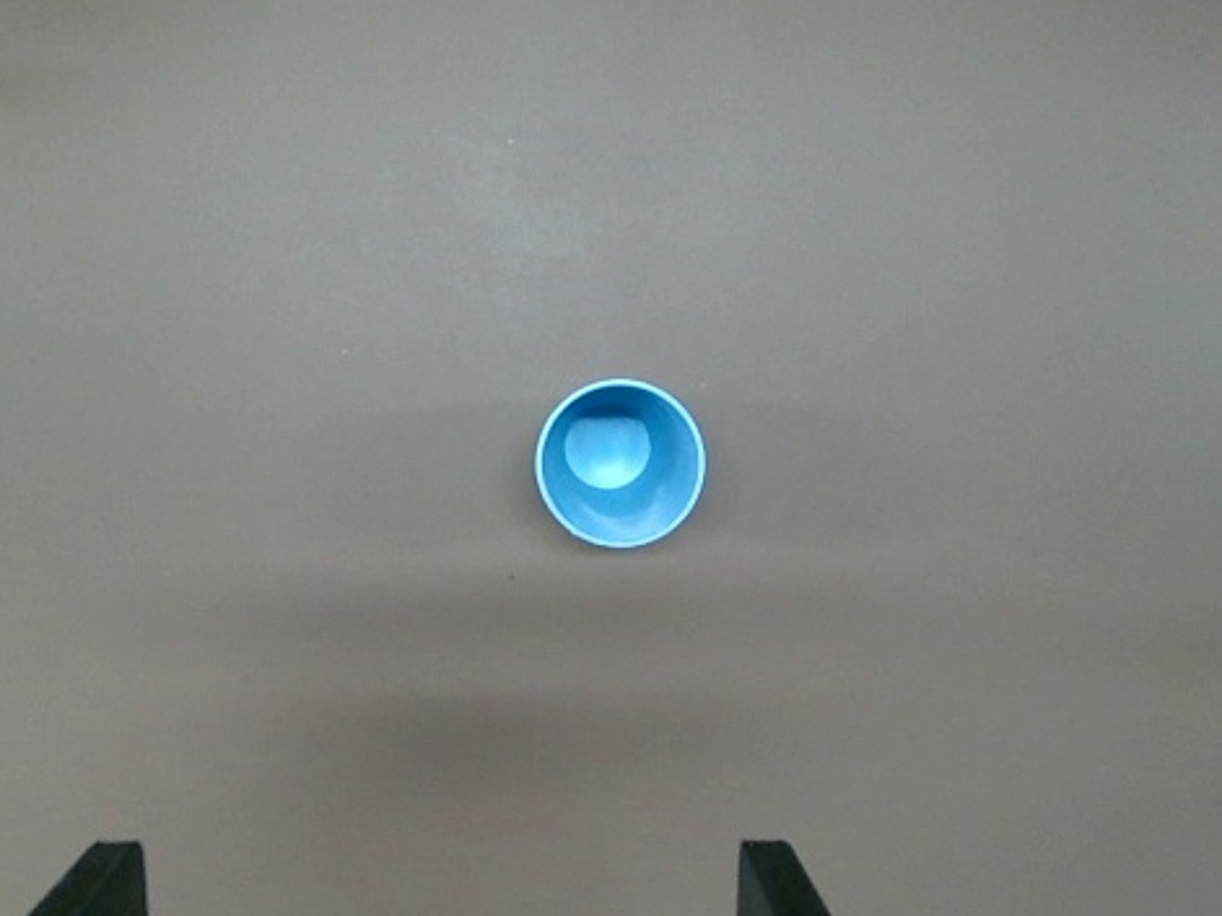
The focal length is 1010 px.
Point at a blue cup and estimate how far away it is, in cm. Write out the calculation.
Position in the image: (618, 452)
Edge pixels: (621, 380), (621, 546)
Span in pixels = 546 - 380 = 166 px
Physical span ≈ 8.9 cm
Distance from the camera = focal length × physical span / span in pixels = 1010 × 8.9 / 166 = 54.2 cm
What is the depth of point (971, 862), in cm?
60.0
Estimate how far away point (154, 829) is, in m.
0.61
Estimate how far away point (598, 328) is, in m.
0.57
